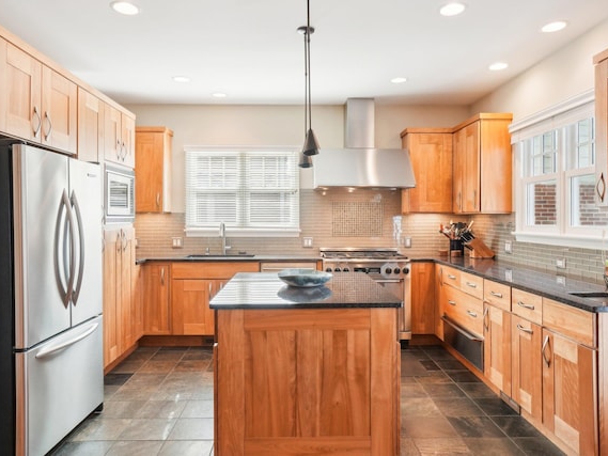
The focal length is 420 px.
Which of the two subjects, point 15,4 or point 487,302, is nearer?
point 15,4

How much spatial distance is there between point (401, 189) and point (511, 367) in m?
2.52

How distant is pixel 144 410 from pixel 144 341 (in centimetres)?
172

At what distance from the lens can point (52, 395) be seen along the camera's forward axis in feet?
7.76

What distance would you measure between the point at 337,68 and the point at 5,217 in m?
2.90

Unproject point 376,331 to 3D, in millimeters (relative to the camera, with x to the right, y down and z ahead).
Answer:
(366, 524, 2134)

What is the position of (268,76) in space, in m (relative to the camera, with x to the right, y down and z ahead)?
(-0.34, -1.46, 4.05)

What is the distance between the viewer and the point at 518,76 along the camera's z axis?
161 inches

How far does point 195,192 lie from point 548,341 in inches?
154

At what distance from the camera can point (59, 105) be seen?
2.80 m

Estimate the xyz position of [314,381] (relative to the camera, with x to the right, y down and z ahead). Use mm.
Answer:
(53, 779, 2131)

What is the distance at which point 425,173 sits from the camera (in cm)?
484

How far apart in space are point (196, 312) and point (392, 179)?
8.40 ft

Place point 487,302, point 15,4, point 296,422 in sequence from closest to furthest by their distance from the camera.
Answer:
1. point 296,422
2. point 15,4
3. point 487,302

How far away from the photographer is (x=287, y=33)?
3.15 meters

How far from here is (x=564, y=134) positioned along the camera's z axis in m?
3.44

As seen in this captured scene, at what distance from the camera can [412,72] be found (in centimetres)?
399

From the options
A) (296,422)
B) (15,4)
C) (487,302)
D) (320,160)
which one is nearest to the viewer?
(296,422)

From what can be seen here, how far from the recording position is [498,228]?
443 cm

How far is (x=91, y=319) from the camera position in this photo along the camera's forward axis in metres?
2.82

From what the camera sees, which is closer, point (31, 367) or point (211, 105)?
point (31, 367)

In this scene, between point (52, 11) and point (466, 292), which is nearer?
point (52, 11)

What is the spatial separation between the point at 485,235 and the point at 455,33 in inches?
92.3
